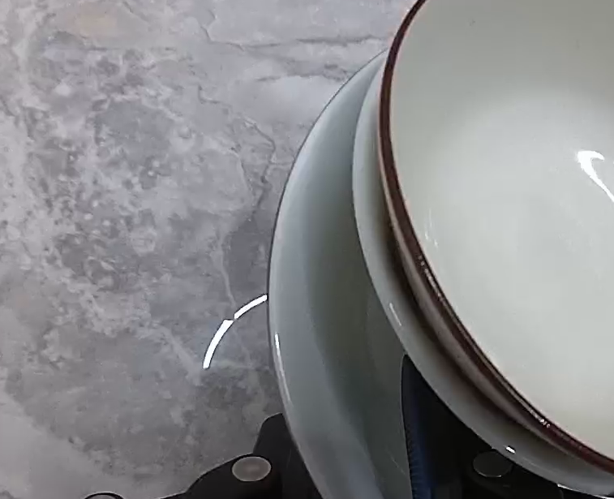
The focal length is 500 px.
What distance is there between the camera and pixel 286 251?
0.098 metres

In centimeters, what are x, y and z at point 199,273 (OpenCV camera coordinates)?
(-3.7, 0.8, 17.1)

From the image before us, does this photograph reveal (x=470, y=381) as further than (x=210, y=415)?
No

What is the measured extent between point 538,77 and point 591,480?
0.273 ft

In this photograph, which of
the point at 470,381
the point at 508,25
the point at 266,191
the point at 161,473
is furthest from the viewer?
the point at 266,191

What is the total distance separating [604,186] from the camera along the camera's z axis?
0.334ft

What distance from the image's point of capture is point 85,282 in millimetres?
167

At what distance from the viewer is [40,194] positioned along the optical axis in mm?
175

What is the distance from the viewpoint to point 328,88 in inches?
7.83

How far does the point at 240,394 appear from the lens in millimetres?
160

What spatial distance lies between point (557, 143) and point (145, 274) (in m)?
0.136

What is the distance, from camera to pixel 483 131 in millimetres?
100

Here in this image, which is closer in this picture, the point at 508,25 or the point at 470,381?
the point at 470,381

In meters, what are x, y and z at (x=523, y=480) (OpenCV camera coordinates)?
(0.033, 0.036, 0.067)

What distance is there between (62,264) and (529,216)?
0.503ft

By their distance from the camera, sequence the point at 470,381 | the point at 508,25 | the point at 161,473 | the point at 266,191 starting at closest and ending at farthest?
the point at 470,381 < the point at 508,25 < the point at 161,473 < the point at 266,191

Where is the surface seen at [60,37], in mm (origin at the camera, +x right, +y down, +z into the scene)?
(-117, -96, 199)

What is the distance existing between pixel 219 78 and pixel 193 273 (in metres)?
0.082

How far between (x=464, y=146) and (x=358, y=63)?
0.397 feet

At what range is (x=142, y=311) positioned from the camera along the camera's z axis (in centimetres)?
16.6

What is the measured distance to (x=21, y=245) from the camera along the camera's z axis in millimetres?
169

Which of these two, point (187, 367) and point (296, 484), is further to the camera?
point (187, 367)
